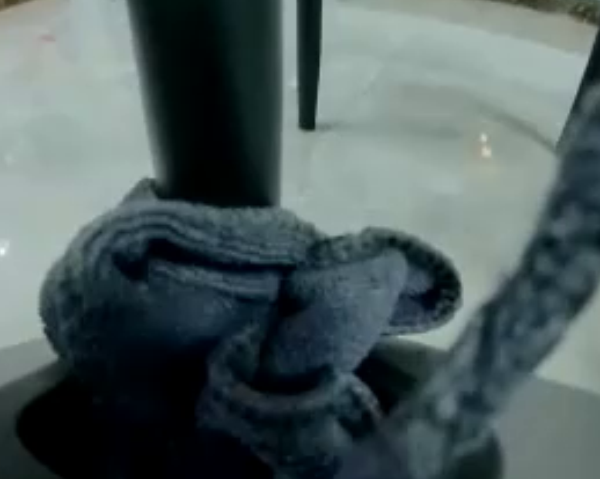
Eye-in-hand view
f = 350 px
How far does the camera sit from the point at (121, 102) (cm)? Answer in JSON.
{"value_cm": 45.7}
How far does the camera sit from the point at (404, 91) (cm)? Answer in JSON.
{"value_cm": 47.7}
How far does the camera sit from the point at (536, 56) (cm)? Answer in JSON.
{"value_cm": 60.8}
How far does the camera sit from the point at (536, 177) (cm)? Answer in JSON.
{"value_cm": 34.3}
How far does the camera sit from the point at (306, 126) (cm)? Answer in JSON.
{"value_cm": 40.2}
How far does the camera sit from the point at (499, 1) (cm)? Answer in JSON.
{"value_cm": 99.4}
